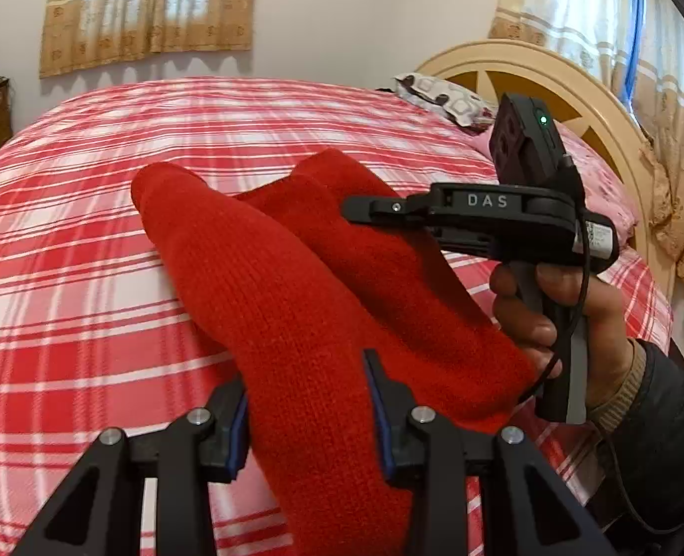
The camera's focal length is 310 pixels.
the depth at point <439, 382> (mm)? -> Maybe 145 mm.
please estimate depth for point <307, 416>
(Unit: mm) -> It's 84 mm away.
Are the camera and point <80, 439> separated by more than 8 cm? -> yes
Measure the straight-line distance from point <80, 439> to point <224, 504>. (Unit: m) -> approx 0.101 m
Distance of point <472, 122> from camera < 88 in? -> yes
